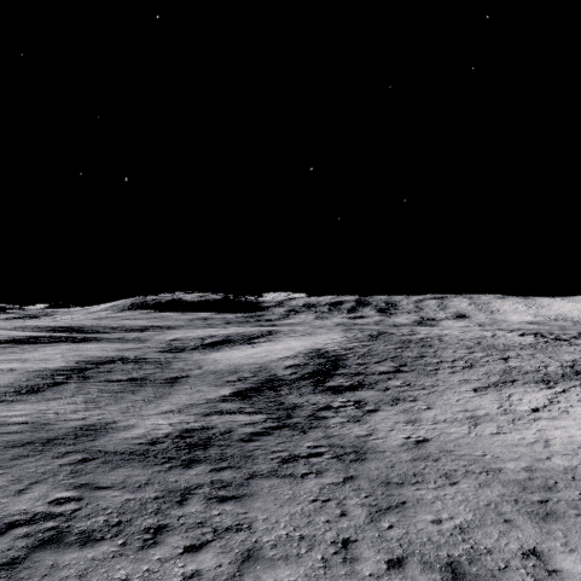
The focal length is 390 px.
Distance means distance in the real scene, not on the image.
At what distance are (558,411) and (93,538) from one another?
74.5 feet

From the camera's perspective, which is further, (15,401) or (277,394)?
(277,394)

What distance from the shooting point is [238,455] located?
42.9ft

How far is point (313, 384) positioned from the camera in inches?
1012

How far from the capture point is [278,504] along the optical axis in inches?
388

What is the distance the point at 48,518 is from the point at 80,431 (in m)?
6.58

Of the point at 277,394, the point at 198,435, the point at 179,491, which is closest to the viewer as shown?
the point at 179,491

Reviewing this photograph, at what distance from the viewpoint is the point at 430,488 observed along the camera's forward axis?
38.6 feet

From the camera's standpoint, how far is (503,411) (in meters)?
21.2

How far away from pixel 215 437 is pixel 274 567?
800 centimetres

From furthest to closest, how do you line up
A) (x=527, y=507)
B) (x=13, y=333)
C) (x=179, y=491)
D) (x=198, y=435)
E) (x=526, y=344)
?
(x=13, y=333) > (x=526, y=344) > (x=198, y=435) > (x=527, y=507) > (x=179, y=491)

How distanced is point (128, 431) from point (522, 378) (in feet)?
85.7

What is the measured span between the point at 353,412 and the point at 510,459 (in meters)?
7.36

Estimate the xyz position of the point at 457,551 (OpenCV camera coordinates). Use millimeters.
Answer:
(3601, 5755, 8588)

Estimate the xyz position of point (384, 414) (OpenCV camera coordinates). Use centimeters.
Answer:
(470, 646, 2001)

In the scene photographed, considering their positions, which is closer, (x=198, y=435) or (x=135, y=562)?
(x=135, y=562)

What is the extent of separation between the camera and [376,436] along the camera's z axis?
654 inches

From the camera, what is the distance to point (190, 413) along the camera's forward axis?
18.1 meters

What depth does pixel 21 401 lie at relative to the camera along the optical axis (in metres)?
17.5

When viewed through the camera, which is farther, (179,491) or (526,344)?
(526,344)

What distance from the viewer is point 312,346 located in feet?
136

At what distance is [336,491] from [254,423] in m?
7.09

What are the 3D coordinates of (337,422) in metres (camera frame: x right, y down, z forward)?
(2.16, 6.38, 18.46)
